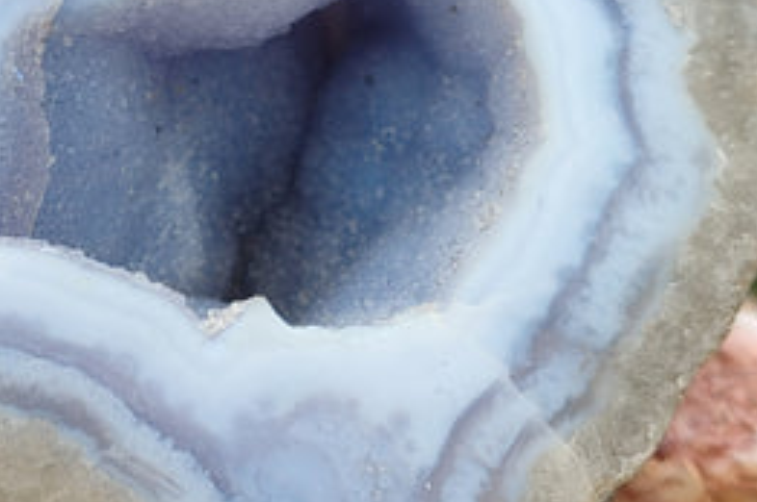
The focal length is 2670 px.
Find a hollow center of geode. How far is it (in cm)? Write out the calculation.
Location: (296, 145)
Edge pixels: (41, 209), (527, 87)
Apparent size = √((527 - 41)² + (209 - 87)²) = 501 px
Physical size ≈ 3.7 cm
Distance = focal length × physical size / apparent size = 2670 × 3.7 / 501 = 19.7 cm
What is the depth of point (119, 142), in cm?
19.5
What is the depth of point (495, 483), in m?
0.176
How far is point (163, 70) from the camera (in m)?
0.198
